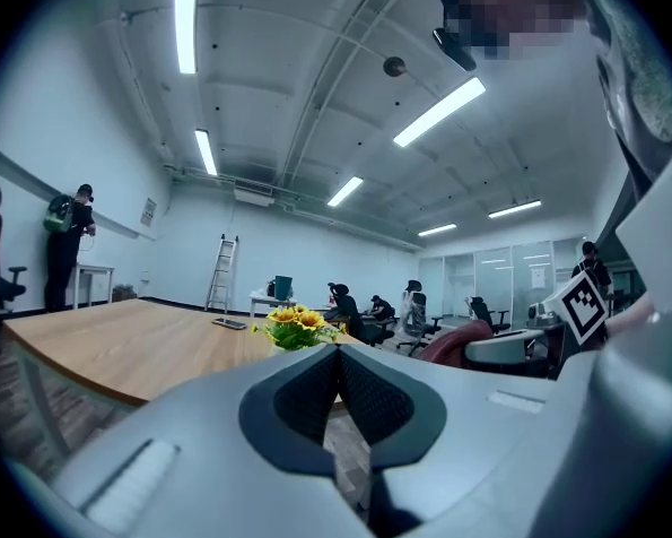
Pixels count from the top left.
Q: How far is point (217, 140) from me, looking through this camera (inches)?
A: 97.6 in
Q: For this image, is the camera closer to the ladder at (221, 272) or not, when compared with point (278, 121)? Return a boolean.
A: False
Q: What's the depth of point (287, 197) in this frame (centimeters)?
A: 420.5 cm
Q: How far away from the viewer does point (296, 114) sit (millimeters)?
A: 2102 mm
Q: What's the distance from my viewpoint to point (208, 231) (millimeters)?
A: 3685 mm
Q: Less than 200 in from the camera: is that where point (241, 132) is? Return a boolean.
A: True
